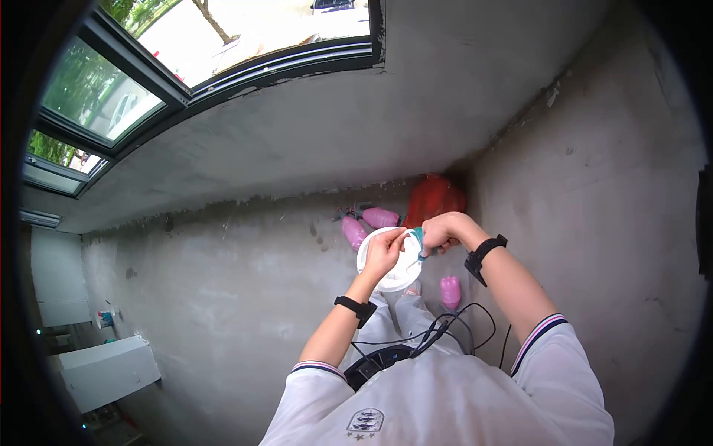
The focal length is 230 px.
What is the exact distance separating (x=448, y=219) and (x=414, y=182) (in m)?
1.219

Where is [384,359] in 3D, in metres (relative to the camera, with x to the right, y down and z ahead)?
(0.040, 0.329, 0.478)

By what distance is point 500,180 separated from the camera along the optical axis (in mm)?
925

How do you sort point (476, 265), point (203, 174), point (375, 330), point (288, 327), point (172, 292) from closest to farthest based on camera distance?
point (476, 265) < point (375, 330) < point (203, 174) < point (288, 327) < point (172, 292)

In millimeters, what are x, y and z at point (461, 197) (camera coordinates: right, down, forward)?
(580, -161, 1331)

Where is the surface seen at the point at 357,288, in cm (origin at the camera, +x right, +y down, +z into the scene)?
(-2.3, 13.5, 46.3)

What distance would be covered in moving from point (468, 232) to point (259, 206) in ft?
5.457

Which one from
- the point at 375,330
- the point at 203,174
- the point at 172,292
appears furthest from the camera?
the point at 172,292

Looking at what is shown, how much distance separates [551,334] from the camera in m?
0.194

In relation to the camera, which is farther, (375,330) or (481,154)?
(481,154)

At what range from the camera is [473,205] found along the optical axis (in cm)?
126.3

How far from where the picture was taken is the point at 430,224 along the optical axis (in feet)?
1.457

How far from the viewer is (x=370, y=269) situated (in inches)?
18.76

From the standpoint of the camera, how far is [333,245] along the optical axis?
1545mm

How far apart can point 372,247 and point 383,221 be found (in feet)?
3.066

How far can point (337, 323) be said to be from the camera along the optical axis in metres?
0.408

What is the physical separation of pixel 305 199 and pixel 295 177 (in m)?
0.295

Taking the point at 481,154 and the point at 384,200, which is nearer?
the point at 481,154

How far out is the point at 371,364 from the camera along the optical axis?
45.5 cm

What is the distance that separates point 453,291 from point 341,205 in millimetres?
948

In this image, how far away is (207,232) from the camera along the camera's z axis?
168.1 cm

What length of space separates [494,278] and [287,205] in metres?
1.578
